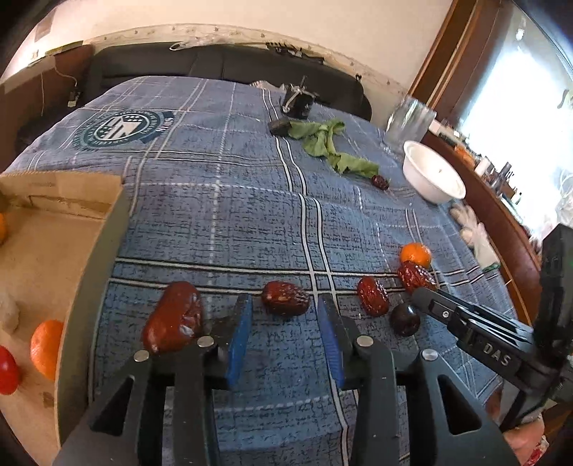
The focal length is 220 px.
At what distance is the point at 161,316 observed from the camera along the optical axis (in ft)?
0.287

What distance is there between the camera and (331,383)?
111mm

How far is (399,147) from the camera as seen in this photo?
0.415 meters

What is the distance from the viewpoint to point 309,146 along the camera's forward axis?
29.4 centimetres

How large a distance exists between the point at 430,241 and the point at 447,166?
0.791 feet

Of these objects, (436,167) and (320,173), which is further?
(436,167)

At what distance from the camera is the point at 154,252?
0.424 feet

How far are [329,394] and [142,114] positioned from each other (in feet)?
1.301

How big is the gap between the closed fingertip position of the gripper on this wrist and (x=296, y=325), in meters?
0.019

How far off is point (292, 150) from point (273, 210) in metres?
0.137

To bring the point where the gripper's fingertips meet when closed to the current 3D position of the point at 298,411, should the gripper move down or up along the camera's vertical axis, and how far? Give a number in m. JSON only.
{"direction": "down", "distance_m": 0.059}

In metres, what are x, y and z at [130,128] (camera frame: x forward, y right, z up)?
(0.213, -0.209, 0.153)

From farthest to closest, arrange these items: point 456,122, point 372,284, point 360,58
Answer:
point 360,58
point 456,122
point 372,284

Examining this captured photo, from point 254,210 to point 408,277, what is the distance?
0.476 feet

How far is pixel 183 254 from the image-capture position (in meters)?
0.137

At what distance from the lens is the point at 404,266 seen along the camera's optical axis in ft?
0.589

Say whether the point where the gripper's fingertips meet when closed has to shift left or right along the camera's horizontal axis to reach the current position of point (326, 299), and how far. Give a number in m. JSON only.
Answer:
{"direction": "right", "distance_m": 0.021}

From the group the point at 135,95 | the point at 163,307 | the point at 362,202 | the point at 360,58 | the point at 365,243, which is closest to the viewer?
the point at 163,307

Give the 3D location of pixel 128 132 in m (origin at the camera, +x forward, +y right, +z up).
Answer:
(0.206, -0.204, 0.142)

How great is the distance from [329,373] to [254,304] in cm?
6.4

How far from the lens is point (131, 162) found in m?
0.146

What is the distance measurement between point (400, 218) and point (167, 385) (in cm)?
27.6

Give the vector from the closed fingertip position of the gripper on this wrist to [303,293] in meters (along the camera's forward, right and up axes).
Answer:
(0.003, 0.011, 0.003)

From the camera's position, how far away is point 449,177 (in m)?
0.344

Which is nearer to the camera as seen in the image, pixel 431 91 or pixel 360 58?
pixel 431 91

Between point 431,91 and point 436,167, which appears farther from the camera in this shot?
point 431,91

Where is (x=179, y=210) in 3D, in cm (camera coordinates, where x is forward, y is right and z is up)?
(15.5, -8.1, 2.4)
